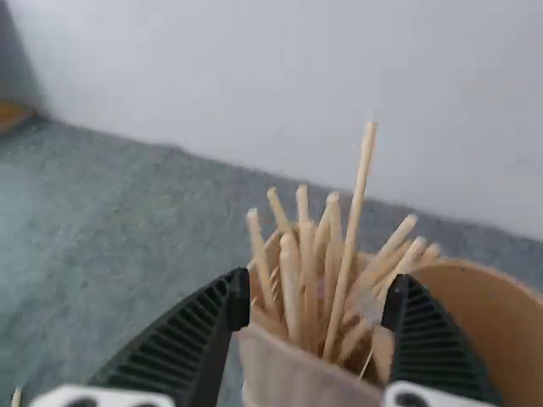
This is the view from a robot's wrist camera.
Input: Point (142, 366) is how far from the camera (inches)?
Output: 3.2 in.
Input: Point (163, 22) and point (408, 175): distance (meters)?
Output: 0.329 m.
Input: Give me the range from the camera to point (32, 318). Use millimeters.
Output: 333 mm.
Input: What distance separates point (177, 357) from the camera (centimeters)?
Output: 8.5 cm.
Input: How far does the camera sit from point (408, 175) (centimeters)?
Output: 45.9 cm.
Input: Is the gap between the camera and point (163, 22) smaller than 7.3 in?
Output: No.
